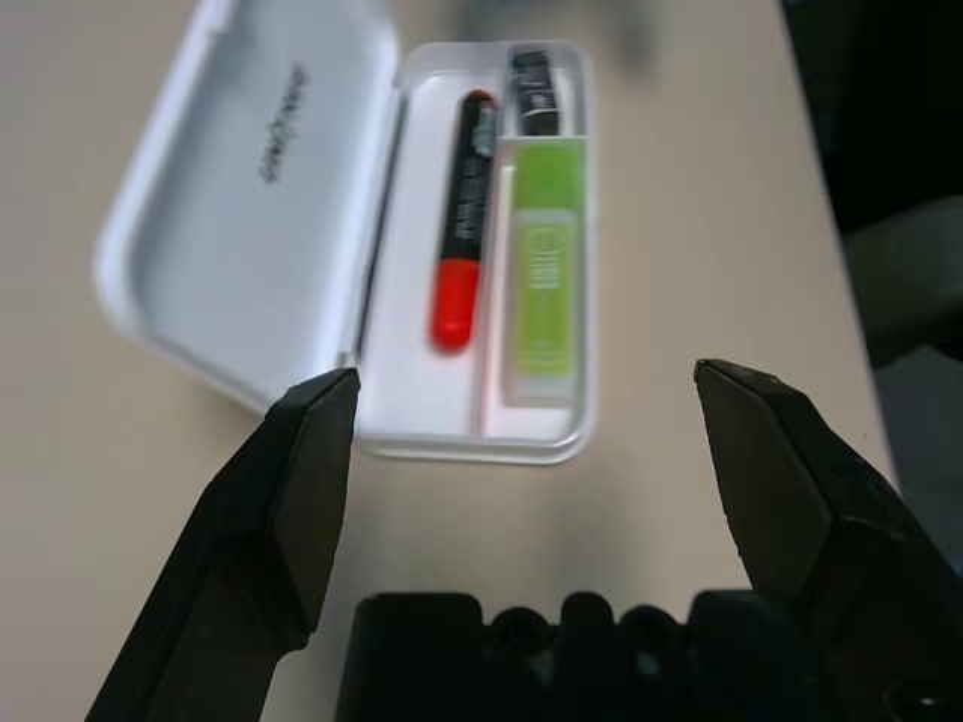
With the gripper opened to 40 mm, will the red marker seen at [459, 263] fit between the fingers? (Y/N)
Y
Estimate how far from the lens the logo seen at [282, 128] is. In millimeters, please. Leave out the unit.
197
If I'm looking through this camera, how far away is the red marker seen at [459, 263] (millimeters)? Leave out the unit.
224
